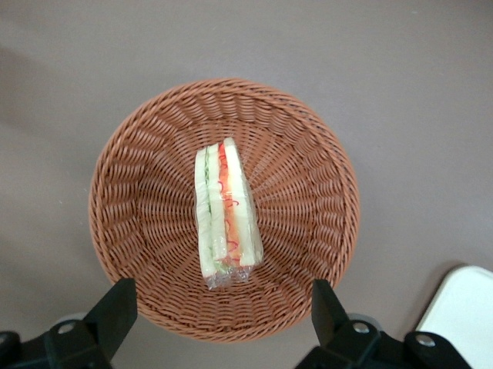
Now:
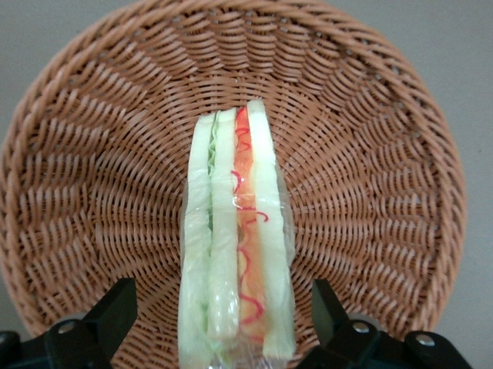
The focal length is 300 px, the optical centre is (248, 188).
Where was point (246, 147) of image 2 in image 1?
[225, 166]
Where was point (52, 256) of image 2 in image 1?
[121, 244]
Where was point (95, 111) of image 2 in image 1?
[137, 156]
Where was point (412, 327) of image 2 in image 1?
[338, 259]
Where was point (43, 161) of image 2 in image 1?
[112, 189]
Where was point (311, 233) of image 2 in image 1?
[274, 211]
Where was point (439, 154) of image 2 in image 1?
[334, 156]
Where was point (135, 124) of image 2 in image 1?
[160, 160]
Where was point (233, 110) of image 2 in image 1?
[217, 144]
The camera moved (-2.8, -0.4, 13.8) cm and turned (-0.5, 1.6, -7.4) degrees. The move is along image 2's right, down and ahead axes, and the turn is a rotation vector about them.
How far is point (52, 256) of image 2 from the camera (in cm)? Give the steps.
In image 1: (121, 244)
Lens distortion: small
Without the rotation = (121, 244) rotated by (0.5, -1.6, 7.4) degrees = (105, 224)
Disparity in x = 105 - 52 = 53 px
Pixels from centre = 105 - 248 = -143 px
Depth = (focal length · move right - pixels from centre · move ahead) / disparity = (300 · (-2.8) - (-143) · 13.8) / 53 = (-840 - (-1973.4)) / 53 = 1133.4 / 53 = 21.4 cm
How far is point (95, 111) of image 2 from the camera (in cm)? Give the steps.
In image 1: (137, 156)
Lens distortion: small
Without the rotation = (137, 156) rotated by (0.5, -1.6, 7.4) degrees = (133, 138)
Disparity in x = 133 - 95 = 38 px
Pixels from centre = 133 - 248 = -115 px
Depth = (focal length · move right - pixels from centre · move ahead) / disparity = (300 · (-2.8) - (-115) · 13.8) / 38 = (-840 - (-1587)) / 38 = 747 / 38 = 19.7 cm
